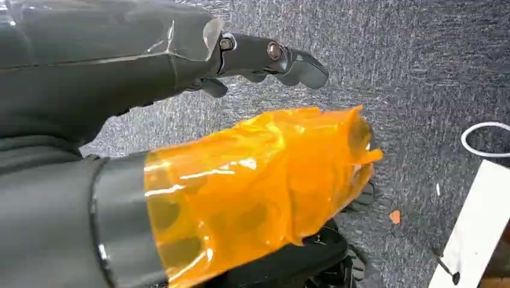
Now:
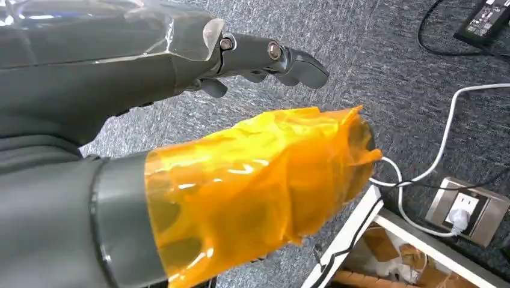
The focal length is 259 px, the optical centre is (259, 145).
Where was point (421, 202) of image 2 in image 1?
out of view
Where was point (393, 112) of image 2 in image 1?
[486, 66]
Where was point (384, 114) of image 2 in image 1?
[474, 71]
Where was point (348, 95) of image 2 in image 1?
[419, 62]
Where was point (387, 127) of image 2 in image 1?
[484, 85]
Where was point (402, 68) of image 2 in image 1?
[483, 11]
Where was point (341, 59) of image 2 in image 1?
[399, 25]
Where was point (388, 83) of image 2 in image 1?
[469, 33]
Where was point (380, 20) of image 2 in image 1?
out of view
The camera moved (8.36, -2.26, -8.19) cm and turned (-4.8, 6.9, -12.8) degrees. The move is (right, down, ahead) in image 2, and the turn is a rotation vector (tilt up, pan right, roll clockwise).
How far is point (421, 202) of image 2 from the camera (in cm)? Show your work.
In image 1: out of view, so can't triangulate
Depth ~ 58.6 cm
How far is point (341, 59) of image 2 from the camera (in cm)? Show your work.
In image 1: (399, 25)
Lens distortion: small
With the camera's turn undone = (399, 25) rotated by (4.8, -6.9, 12.8) degrees = (390, 37)
Shift in x = 390 - 341 = 49 px
Pixels from centre = 390 - 259 = 131 px
Depth = (focal length * move right - pixels from centre * move ahead) / shift = (259 * 8.36 - 131 * (-8.19)) / 49 = (2165.24 - (-1072.89)) / 49 = 3238.13 / 49 = 66.1 cm
